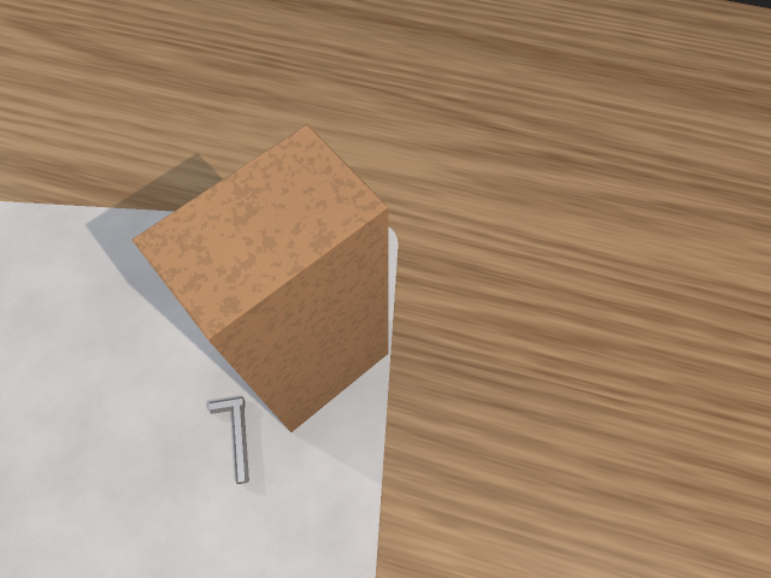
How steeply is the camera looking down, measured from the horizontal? 67 degrees
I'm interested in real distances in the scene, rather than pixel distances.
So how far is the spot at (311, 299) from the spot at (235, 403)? 6.6 inches
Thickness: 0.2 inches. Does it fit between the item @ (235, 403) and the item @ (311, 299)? yes
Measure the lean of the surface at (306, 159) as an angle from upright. 90 degrees
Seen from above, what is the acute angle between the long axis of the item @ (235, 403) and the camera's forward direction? 9 degrees
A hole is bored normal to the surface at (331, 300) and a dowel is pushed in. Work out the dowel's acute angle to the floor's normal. 90 degrees
